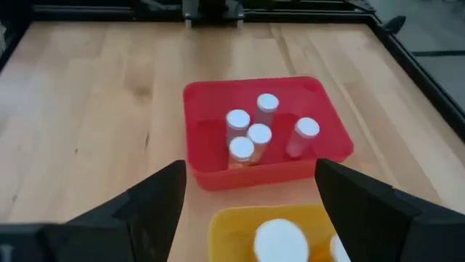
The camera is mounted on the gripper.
grip width for the white-capped bottle at (x=306, y=132) (inches): 0.9
gripper opening for the round white cap at (x=237, y=117) (inches): 1.0
depth reading for the white-capped bottle at (x=306, y=132) (inches): 10.8
